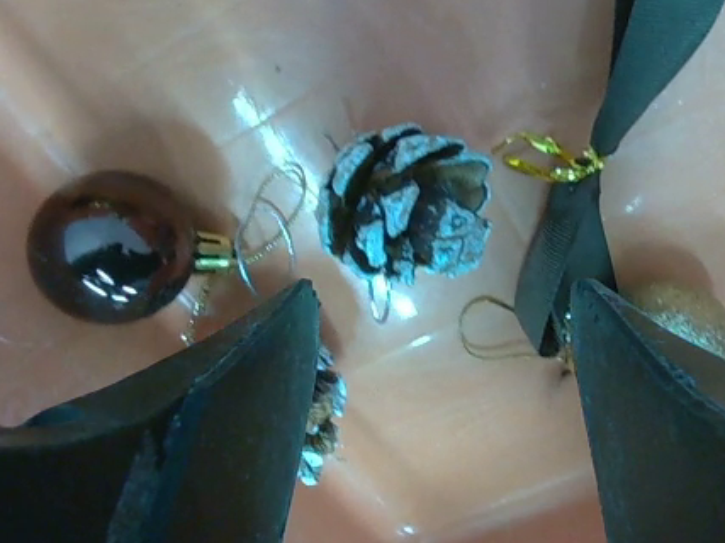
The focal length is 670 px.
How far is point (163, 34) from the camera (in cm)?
16.2
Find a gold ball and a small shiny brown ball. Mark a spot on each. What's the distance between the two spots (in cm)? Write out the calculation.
Gold ball: pixel (688, 313), depth ≈ 16.3 cm
Small shiny brown ball: pixel (111, 241), depth ≈ 15.0 cm
Offset in the image plane ≈ 13.7 cm
Depth offset = 16.3 − 15.0 = 1.3 cm
Distance = √(offset in the image plane² + depth offset²) = √(13.7² + 1.3²) = 13.8 cm
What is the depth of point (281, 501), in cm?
11.6
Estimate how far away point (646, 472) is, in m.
0.093
